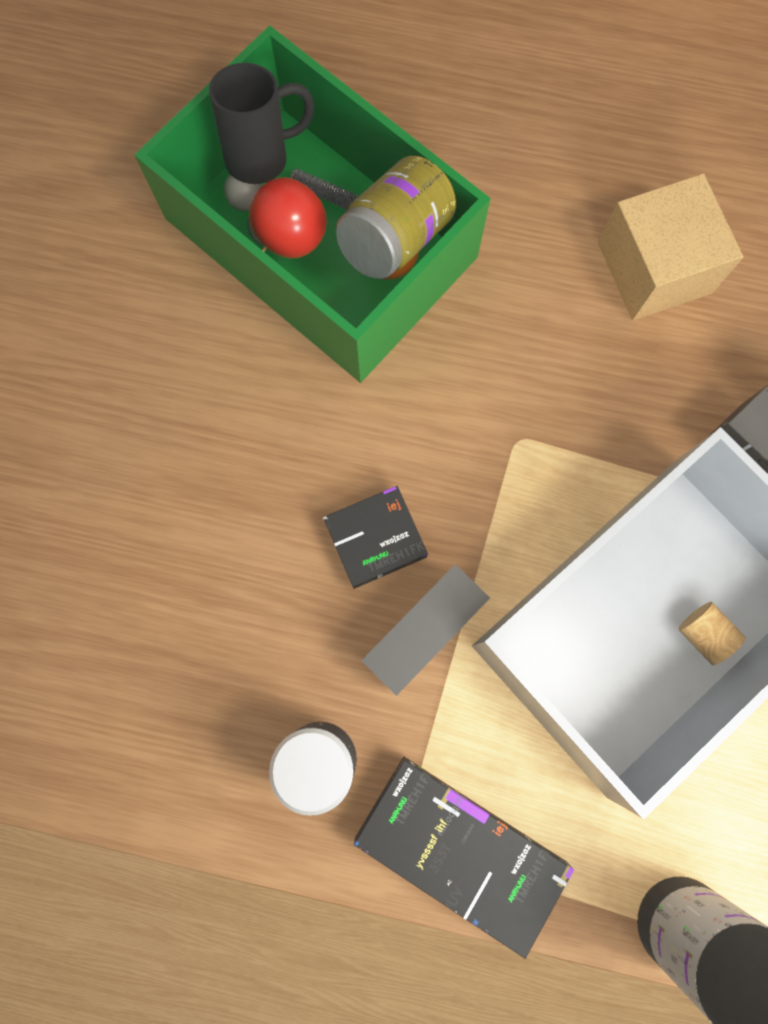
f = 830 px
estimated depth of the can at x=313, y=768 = 0.728 meters
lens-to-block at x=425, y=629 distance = 0.790 meters
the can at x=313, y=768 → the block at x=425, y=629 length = 0.164 meters
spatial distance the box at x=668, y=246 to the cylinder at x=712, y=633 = 0.395 meters
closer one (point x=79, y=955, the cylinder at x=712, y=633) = The cylinder at x=712, y=633
